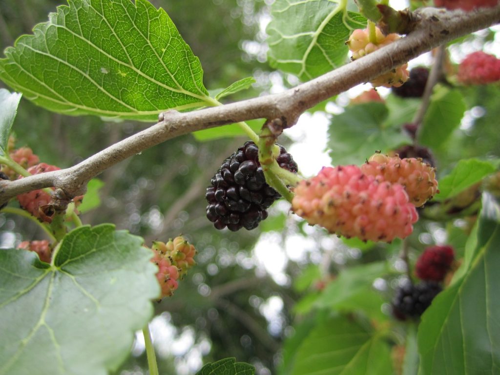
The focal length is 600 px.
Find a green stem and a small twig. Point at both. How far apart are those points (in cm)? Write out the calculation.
Green stem: at (240, 124), depth ≈ 11.2 cm
Small twig: at (429, 86), depth ≈ 18.0 cm
Offset across the image ≈ 5.8 cm
Depth offset = 18.0 - 11.2 = 6.8 cm
Distance = sqrt(offset across the image^2 + depth offset^2) = sqrt(5.8^2 + 6.8^2) = 8.9 cm
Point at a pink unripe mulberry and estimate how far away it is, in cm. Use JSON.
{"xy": [355, 204], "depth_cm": 9.2}
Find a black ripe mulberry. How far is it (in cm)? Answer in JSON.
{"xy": [243, 189], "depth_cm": 11.5}
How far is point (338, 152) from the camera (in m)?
0.16
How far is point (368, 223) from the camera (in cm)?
9.2
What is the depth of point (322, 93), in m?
0.10
